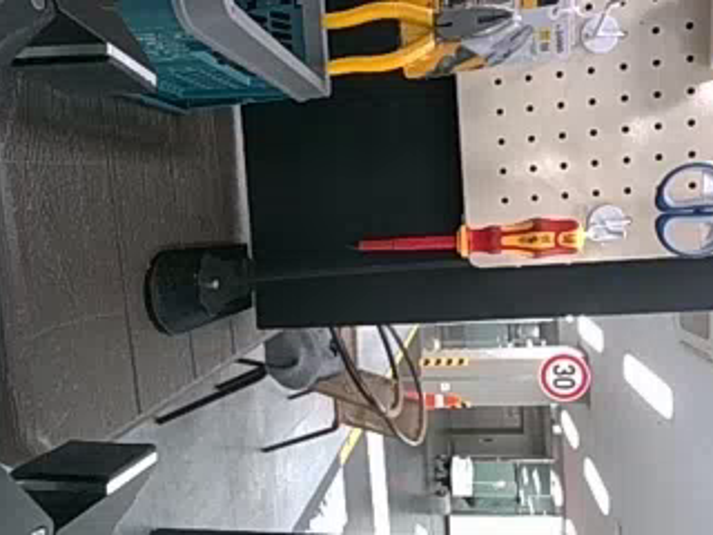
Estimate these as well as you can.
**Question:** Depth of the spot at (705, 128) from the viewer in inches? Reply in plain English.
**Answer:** It's about 16.8 inches away.

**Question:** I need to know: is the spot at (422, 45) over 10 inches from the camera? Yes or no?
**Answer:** yes

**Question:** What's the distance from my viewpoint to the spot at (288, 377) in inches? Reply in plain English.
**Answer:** The depth is 55.1 inches.

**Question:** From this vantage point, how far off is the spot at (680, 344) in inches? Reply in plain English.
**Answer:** Somewhere near 150.1 inches.

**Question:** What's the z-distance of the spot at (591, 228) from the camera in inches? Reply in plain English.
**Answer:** Its depth is about 18.0 inches.

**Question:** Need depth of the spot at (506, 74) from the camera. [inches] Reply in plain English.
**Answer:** The camera is 18.3 inches from the spot at (506, 74).

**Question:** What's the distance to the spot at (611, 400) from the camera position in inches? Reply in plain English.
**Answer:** Approximately 197.2 inches.

